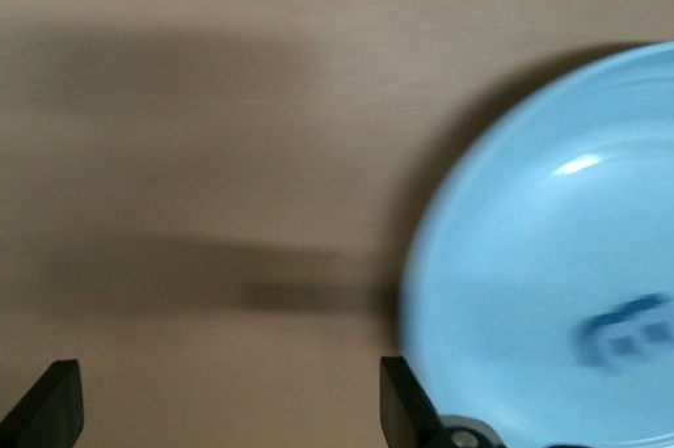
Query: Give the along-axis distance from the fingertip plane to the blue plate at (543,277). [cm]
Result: The along-axis distance from the fingertips to the blue plate at (543,277) works out to 4.3 centimeters.
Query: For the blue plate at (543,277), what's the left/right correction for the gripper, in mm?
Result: Measured left/right from the fingertips, the blue plate at (543,277) sits 125 millimeters right.
